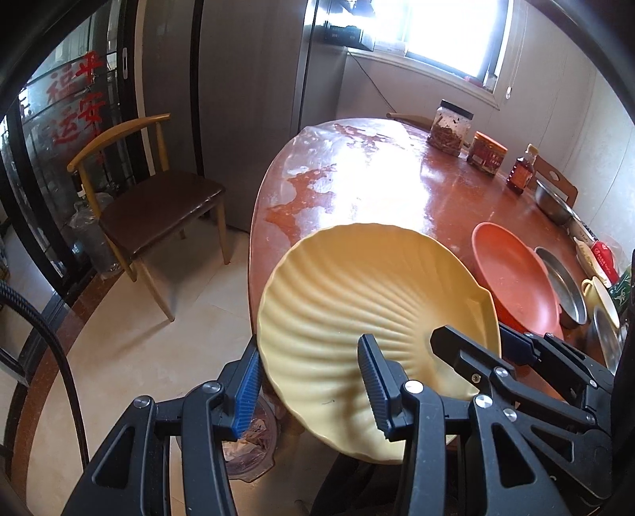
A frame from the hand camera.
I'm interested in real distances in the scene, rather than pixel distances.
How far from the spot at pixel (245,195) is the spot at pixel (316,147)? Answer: roughly 0.810 m
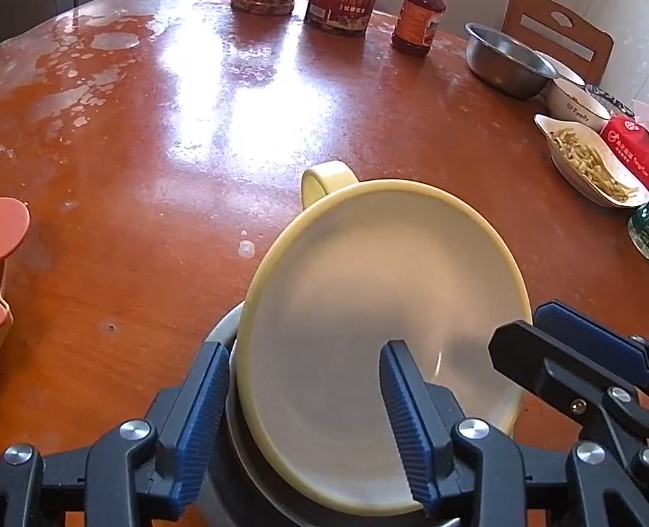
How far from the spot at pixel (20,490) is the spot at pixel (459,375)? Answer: roughly 0.146 m
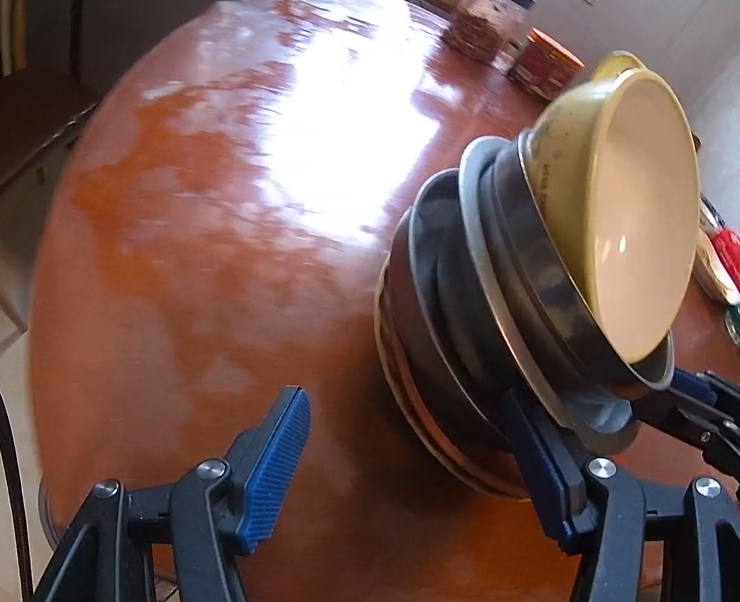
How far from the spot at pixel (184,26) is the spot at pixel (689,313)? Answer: roughly 0.619 m
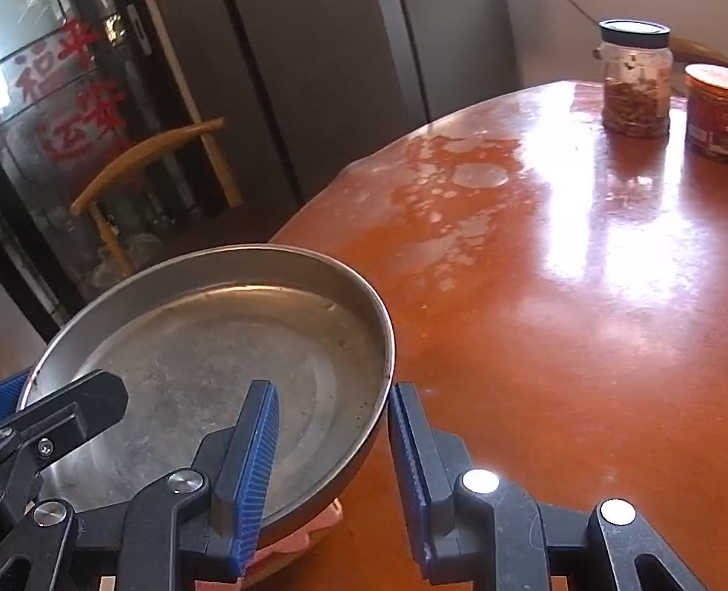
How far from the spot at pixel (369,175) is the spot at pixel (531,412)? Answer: roughly 0.354 m
